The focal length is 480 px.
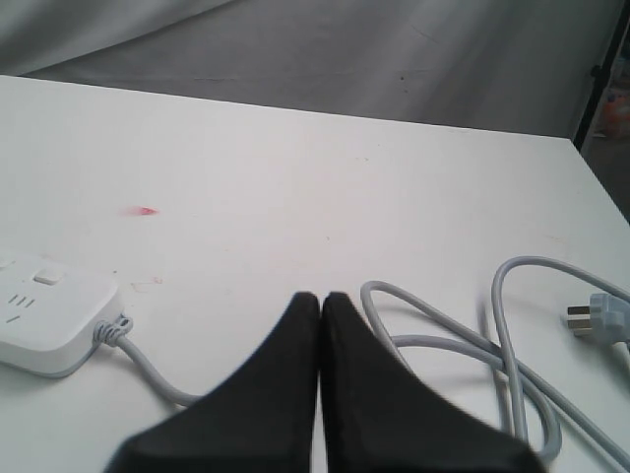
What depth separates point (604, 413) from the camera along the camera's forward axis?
0.313 meters

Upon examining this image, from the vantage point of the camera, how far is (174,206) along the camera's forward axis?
1.523 feet

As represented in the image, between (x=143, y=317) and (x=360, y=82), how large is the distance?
3.234 feet

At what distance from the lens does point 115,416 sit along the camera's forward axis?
0.285 m

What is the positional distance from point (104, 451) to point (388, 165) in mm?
406

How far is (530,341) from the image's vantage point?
14.12 inches

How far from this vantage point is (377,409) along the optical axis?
0.066 metres

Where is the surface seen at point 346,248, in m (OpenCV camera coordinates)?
(0.028, 0.030, 0.431)

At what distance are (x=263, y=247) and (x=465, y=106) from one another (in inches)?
38.09

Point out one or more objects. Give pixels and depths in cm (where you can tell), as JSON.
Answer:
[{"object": "grey cable", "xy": [433, 345]}, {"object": "plug", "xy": [599, 319], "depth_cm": 35.1}]

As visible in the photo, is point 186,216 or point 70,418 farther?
point 186,216

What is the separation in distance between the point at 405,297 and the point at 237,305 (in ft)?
0.418

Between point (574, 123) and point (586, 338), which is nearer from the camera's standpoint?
point (586, 338)

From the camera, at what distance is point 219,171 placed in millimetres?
524

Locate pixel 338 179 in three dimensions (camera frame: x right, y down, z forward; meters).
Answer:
(0.026, -0.039, 0.528)

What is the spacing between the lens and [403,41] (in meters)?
1.158

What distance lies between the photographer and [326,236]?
44.2cm

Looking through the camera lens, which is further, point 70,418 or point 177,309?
point 177,309
